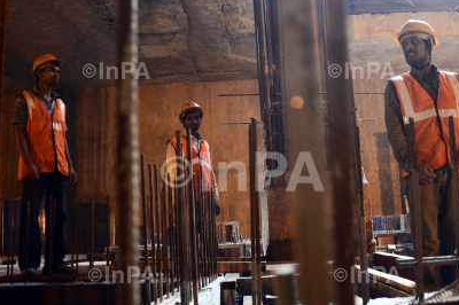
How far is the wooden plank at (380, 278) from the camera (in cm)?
256.1
